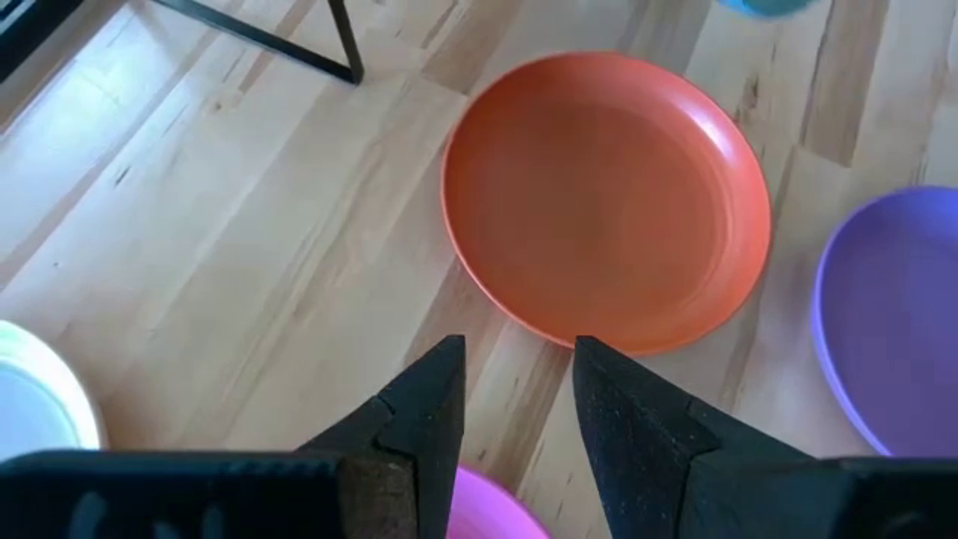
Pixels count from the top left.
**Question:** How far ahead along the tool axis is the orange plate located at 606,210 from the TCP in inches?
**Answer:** 8.3 in or so.

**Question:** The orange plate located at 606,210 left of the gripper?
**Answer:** No

